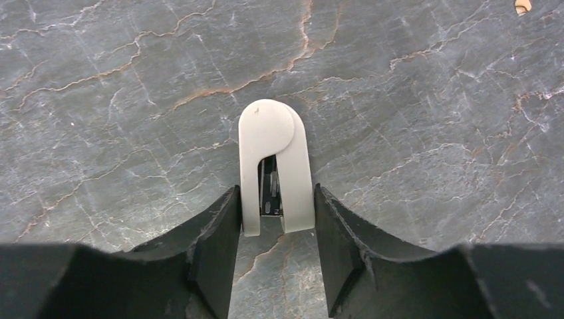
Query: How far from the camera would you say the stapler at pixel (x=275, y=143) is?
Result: 5.3 in.
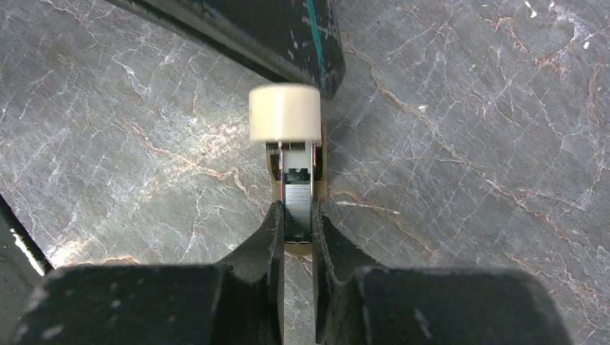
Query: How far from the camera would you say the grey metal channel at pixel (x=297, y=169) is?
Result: 5.5 in.
